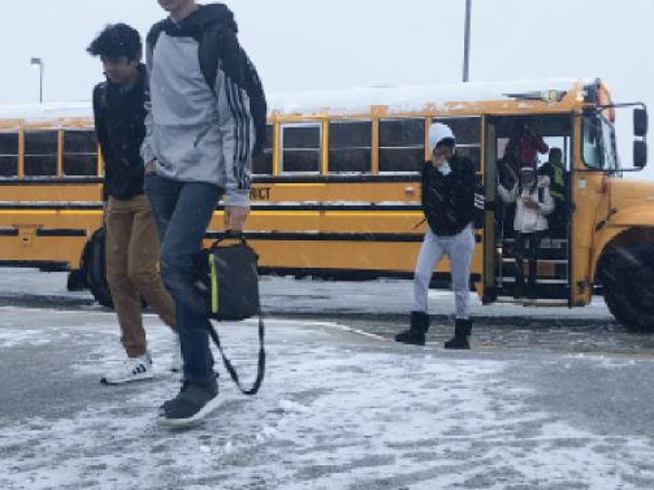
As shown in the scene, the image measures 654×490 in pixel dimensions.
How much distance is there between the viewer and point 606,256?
986cm

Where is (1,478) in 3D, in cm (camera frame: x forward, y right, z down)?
(310, -106, 76)

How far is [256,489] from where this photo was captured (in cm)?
299

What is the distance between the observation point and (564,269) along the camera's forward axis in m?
9.88

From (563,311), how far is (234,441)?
917cm

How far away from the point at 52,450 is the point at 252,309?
3.30ft

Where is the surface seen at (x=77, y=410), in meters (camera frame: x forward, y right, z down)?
(4.26, -1.11, 0.73)

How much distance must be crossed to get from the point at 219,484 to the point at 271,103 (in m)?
8.63

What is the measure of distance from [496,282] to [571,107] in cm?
195

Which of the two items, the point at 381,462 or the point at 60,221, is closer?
the point at 381,462

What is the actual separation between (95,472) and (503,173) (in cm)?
757

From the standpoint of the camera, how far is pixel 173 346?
5.78 metres

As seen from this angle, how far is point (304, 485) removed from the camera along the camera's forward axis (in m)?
3.04

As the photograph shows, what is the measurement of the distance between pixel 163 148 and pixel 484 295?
6506 mm

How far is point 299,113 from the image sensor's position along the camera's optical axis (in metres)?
11.2

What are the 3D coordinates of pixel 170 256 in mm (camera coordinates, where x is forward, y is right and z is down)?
(4014, -650, 49)

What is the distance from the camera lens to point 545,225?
975cm

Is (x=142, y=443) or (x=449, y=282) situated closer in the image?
(x=142, y=443)

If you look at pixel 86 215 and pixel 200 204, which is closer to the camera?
pixel 200 204

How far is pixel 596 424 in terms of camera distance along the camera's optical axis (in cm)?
400

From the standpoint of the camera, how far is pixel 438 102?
10590 millimetres

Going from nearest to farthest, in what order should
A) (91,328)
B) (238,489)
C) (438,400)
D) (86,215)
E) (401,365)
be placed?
1. (238,489)
2. (438,400)
3. (401,365)
4. (91,328)
5. (86,215)

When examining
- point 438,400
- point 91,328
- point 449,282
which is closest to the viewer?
point 438,400
